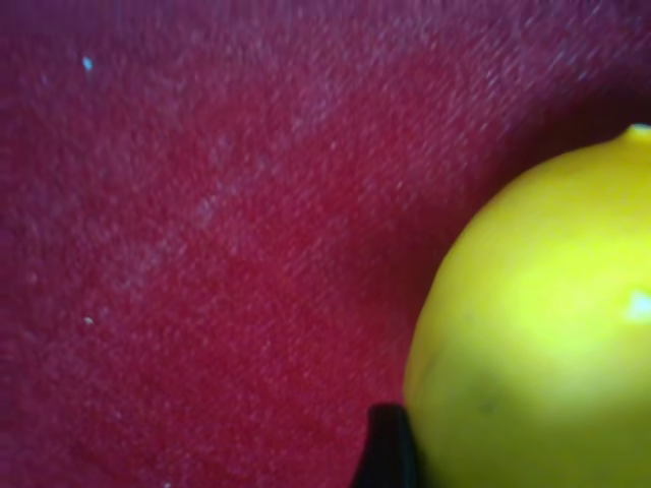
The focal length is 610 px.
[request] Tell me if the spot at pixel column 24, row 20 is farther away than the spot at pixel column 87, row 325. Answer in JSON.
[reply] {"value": false}
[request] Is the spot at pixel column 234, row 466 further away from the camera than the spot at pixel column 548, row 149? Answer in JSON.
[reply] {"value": true}
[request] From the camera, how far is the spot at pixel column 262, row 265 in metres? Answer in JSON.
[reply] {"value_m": 0.16}
